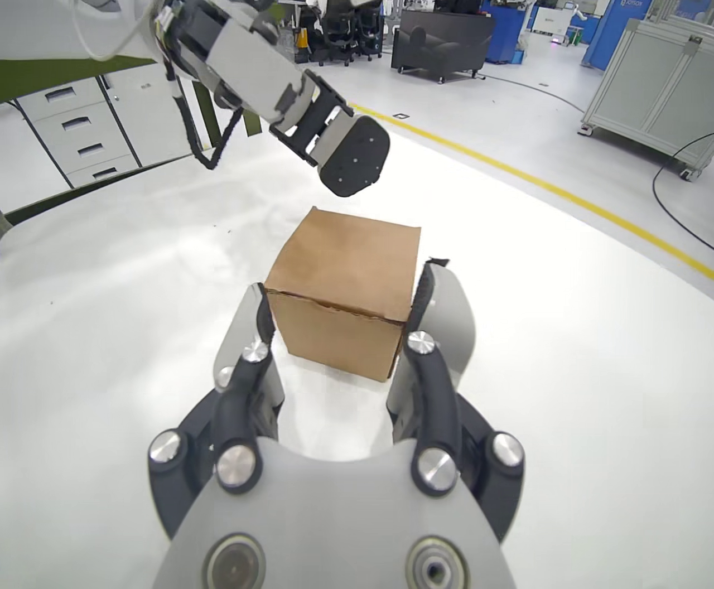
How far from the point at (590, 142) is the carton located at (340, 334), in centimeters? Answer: 311.5 centimeters
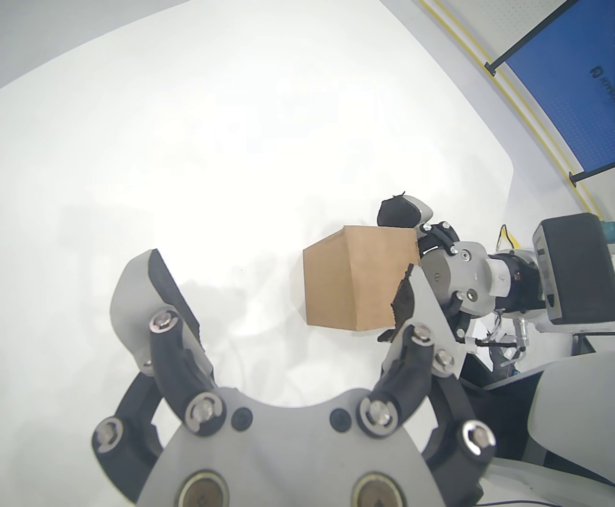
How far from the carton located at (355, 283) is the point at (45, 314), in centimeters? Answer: 23.2 centimeters
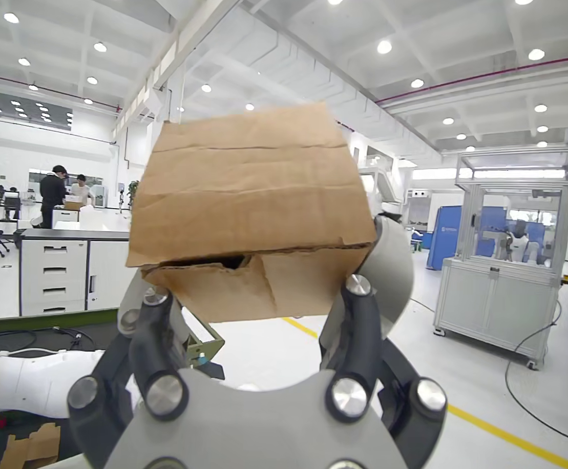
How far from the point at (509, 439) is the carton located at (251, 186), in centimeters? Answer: 232.6 centimeters
